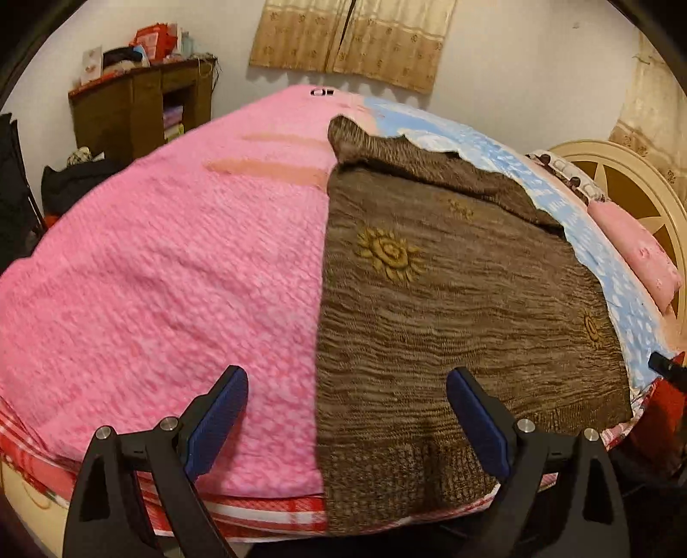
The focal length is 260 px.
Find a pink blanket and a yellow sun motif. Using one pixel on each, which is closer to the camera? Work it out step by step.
Pink blanket: pixel (187, 268), depth ~ 13.1 cm
Yellow sun motif: pixel (394, 258), depth ~ 18.1 cm
Depths: 13.1 < 18.1
Closer to the camera: pink blanket
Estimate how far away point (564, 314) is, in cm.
19.7
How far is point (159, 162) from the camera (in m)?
0.21
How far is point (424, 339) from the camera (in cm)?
14.6
